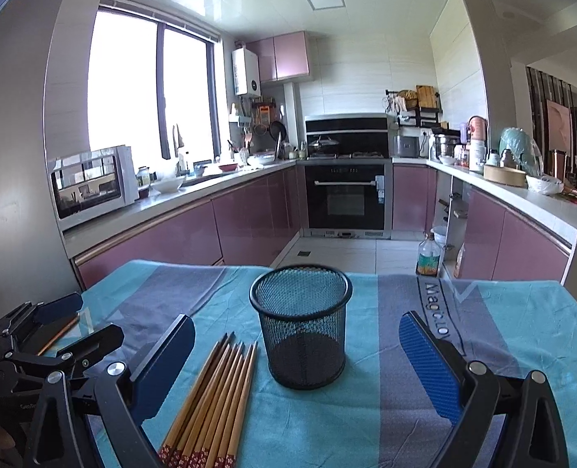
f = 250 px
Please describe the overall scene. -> A table with a blue and grey covering stands in the foreground, holding a black mesh container and a group of wooden pencils, with gripper fingers visible at either side. Behind it is a kitchen with purple cabinets, pale countertops and a built-in oven. Various kitchen items are placed along the counters, and a bright window is on the left.
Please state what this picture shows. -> The picture shows a robotic gripper facing a black mesh container and several pencils on a blue and grey table surface, with a kitchen in the background.
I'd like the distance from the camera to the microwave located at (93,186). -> From the lens, the microwave located at (93,186) is about 69.8cm away.
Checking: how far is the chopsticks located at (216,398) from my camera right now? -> Along the camera's viewing axis, the chopsticks located at (216,398) is 19.9cm out.
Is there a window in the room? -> Yes, there is.
